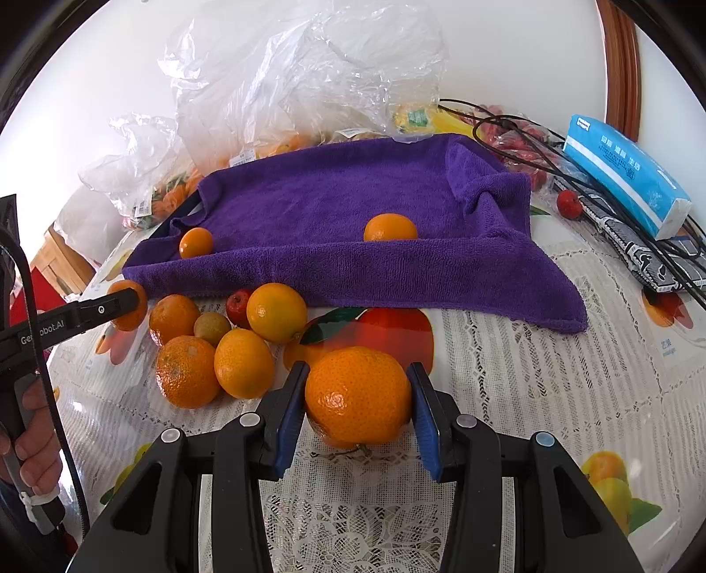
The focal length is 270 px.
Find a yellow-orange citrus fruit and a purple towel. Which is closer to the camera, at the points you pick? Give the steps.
Yellow-orange citrus fruit: pixel (358, 390), depth ≈ 8.7 cm
Purple towel: pixel (287, 217), depth ≈ 24.3 cm
Compare the depths: 8.7 < 24.3
Answer: yellow-orange citrus fruit
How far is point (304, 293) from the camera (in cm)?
16.1
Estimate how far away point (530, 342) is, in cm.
12.4
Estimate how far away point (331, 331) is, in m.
0.153
